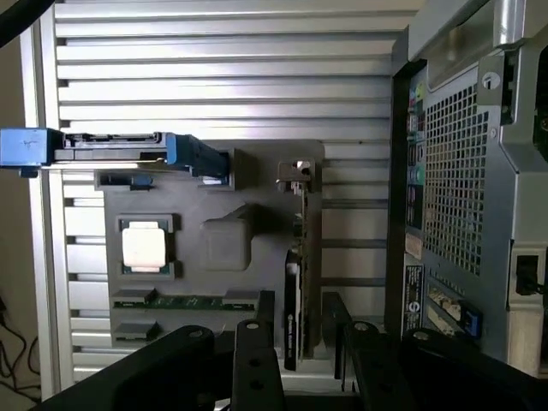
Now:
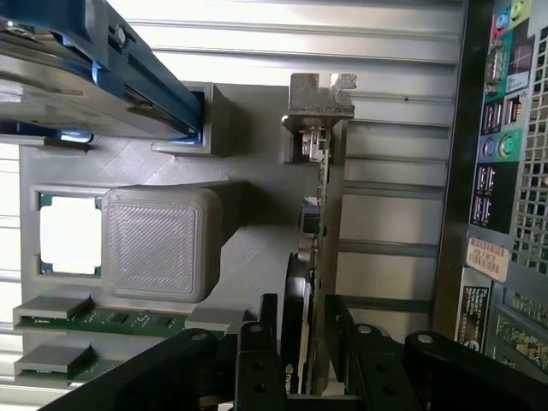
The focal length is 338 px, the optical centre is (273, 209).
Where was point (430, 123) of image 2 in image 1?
[376, 157]
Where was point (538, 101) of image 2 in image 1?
[428, 150]
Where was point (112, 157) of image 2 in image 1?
[167, 193]
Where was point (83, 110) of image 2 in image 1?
[165, 175]
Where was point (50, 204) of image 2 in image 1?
[128, 226]
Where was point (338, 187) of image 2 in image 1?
[316, 205]
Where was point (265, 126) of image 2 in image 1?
[268, 167]
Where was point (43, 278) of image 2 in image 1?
[124, 277]
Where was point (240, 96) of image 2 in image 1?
[249, 147]
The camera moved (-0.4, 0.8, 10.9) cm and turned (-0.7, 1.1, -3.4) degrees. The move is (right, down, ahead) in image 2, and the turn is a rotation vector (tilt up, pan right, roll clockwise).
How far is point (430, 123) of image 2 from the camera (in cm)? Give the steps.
Same point in image 1: (376, 157)
Lens distortion: small
Corrected for the turn = (376, 157) rotated by (0.7, -1.1, 3.4) degrees = (372, 159)
Shift in x = 372 - 430 = -58 px
Pixels from centre = 372 - 273 = 99 px
Depth = (focal length × move right - pixels from centre × move ahead) / shift = (338 × (-0.4) - 99 × 10.9) / (-58) = (-135.2 - 1079.1) / (-58) = -1214.3 / (-58) = 20.9 cm
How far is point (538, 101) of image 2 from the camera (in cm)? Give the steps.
Same point in image 1: (428, 150)
Lens distortion: small
Corrected for the turn = (428, 150) rotated by (0.7, -1.1, 3.4) degrees = (424, 155)
Shift in x = 424 - 538 = -114 px
Pixels from centre = 424 - 273 = 151 px
Depth = (focal length × move right - pixels from centre × move ahead) / shift = (338 × (-0.4) - 151 × 10.9) / (-114) = (-135.2 - 1645.9) / (-114) = -1781.1 / (-114) = 15.6 cm
